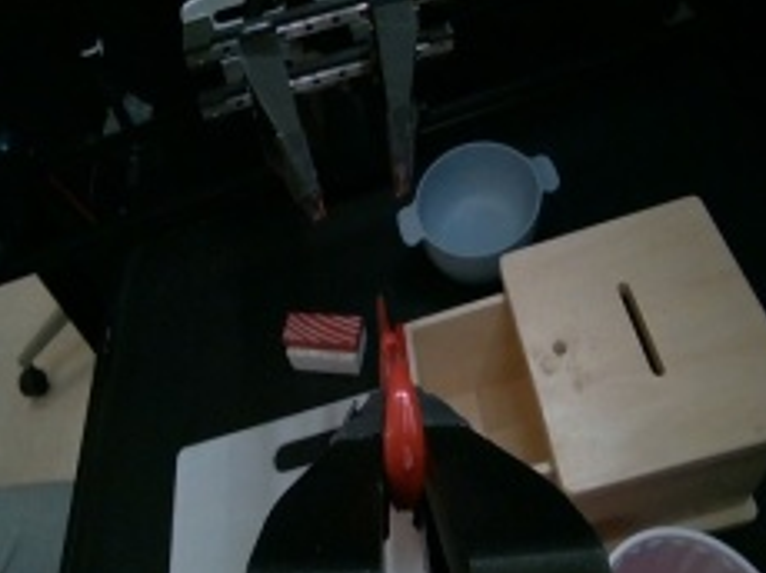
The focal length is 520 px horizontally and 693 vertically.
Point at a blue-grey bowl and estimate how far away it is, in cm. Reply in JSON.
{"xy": [477, 201], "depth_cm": 58.3}
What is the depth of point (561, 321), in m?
0.37
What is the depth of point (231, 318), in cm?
58.3
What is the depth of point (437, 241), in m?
0.56
